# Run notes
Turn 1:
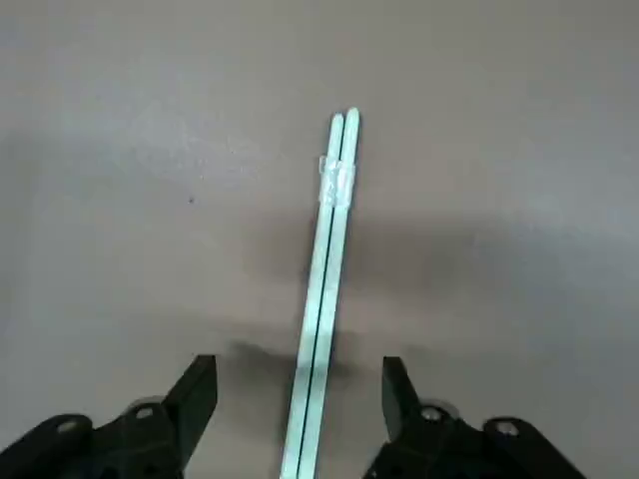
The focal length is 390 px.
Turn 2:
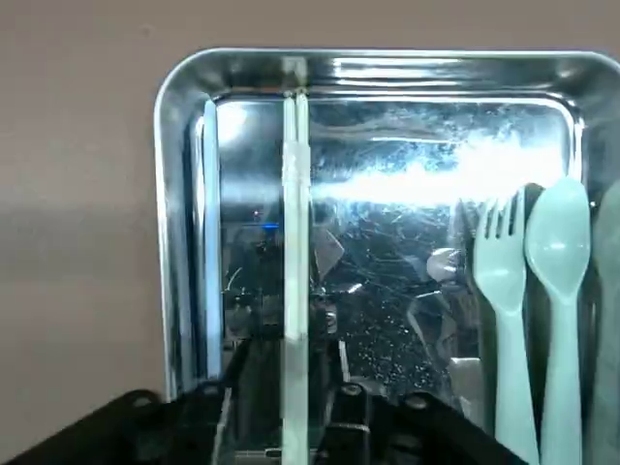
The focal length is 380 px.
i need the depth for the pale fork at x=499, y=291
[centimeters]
roughly 17.7 centimetres
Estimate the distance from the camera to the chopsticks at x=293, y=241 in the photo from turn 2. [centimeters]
roughly 16.8 centimetres
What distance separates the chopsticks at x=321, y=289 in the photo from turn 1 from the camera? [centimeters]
roughly 17.3 centimetres
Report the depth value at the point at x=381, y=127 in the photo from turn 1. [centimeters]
roughly 16.7 centimetres
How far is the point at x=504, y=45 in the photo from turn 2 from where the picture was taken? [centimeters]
roughly 18.4 centimetres
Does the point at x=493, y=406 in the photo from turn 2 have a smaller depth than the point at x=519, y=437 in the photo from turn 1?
no
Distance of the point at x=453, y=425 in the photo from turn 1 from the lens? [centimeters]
roughly 9.9 centimetres
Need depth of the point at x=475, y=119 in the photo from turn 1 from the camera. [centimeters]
roughly 16.6 centimetres
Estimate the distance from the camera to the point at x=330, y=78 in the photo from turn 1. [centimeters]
roughly 16.5 centimetres
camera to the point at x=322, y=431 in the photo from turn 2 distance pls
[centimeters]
roughly 17.5 centimetres
